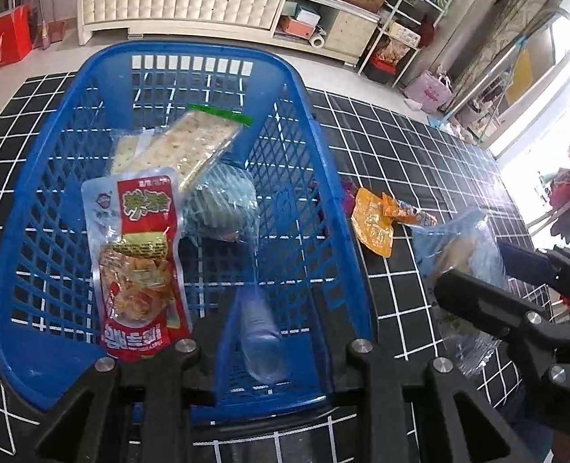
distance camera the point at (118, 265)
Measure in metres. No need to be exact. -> About 0.16 m.
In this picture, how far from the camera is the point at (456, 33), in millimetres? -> About 1176 mm.
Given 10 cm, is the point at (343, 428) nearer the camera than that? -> No.
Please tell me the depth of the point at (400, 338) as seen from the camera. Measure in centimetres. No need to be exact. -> About 26 cm.
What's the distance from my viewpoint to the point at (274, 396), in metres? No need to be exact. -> About 0.10 m.
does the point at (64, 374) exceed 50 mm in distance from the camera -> Yes.
